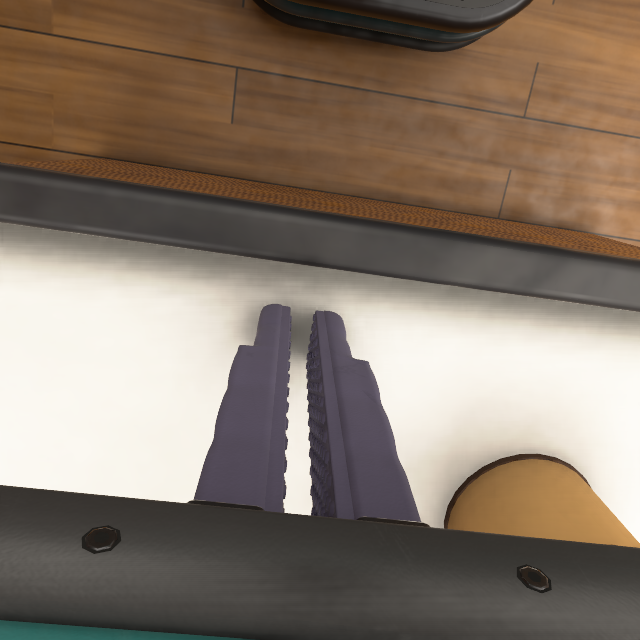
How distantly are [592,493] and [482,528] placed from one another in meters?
0.05

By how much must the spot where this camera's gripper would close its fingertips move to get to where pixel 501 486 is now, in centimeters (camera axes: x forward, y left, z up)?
(1.3, -8.6, -6.5)

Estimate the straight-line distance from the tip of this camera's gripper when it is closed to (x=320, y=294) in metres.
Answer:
0.02

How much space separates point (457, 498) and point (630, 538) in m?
0.07

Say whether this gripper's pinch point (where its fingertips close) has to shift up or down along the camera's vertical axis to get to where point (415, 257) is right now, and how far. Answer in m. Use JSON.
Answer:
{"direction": "up", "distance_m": 0.029}

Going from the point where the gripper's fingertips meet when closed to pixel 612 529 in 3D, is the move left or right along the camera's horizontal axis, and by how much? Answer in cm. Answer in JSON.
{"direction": "right", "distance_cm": 11.7}

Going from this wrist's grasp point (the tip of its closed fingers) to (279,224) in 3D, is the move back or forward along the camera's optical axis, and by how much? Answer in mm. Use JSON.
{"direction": "back", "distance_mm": 26}

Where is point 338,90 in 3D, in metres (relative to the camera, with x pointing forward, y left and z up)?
(0.994, -0.036, 0.440)

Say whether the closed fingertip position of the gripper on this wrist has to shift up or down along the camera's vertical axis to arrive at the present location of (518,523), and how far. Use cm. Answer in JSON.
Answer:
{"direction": "down", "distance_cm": 7.2}

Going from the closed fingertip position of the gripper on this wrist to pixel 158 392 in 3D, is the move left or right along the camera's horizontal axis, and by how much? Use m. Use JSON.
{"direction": "left", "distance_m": 0.059}

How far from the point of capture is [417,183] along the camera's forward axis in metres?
1.06

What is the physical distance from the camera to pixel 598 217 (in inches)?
43.22

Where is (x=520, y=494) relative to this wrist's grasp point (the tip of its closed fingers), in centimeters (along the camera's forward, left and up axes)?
(0.4, -9.1, -6.5)

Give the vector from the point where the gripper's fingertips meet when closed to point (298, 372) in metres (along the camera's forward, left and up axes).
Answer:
(0.008, 0.001, -0.016)

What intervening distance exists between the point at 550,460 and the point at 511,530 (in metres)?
0.05

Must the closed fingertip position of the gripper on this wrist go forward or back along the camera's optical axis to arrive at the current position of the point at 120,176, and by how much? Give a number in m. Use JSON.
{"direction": "forward", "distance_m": 0.500}

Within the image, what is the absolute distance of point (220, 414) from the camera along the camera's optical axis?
4.72 inches

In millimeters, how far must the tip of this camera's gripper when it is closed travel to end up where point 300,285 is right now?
21

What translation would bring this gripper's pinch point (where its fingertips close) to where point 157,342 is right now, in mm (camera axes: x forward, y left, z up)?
(1, 57, -3)

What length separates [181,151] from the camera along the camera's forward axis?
1.01m
